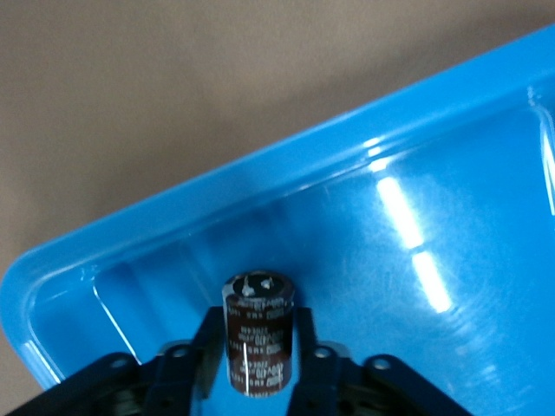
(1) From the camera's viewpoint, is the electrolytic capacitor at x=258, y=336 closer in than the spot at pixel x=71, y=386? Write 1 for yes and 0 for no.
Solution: 0
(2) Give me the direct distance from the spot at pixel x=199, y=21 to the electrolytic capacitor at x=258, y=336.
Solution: Estimated: 12.4 centimeters.
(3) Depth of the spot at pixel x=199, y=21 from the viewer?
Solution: Looks like 12.7 centimeters.
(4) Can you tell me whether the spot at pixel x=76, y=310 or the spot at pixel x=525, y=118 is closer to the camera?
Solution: The spot at pixel x=525, y=118 is closer to the camera.
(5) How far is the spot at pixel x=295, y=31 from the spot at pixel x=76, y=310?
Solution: Close to 15.0 centimeters.
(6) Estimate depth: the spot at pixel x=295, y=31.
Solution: Roughly 12.6 centimeters from the viewpoint.
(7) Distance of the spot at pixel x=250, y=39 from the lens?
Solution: The spot at pixel x=250, y=39 sits about 12.8 centimeters away.
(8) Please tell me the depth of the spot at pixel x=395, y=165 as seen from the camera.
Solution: 13.3 centimeters, roughly.
